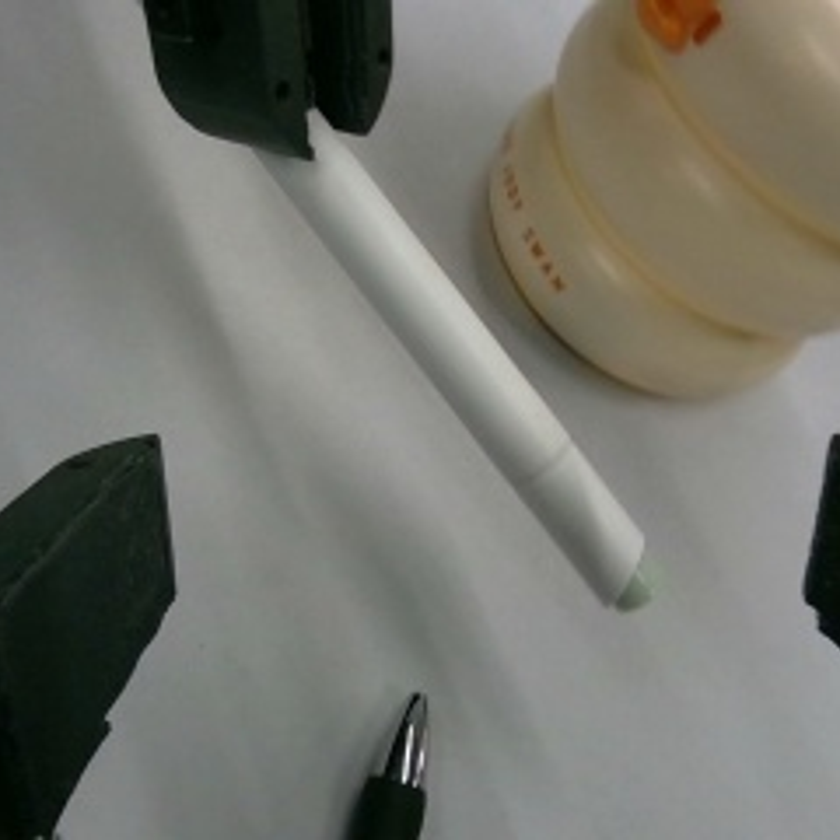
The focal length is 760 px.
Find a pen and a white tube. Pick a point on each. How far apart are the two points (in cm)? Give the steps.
Pen: pixel (390, 799), depth ≈ 12.8 cm
White tube: pixel (330, 187), depth ≈ 11.8 cm
Offset across the image ≈ 10.1 cm
Depth offset = 12.8 - 11.8 = 1.0 cm
Total distance = sqrt(offset across the image^2 + depth offset^2) = sqrt(10.1^2 + 1.0^2) = 10.1 cm
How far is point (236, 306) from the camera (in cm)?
16.9
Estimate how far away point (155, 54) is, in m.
0.110
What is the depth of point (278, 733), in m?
0.134
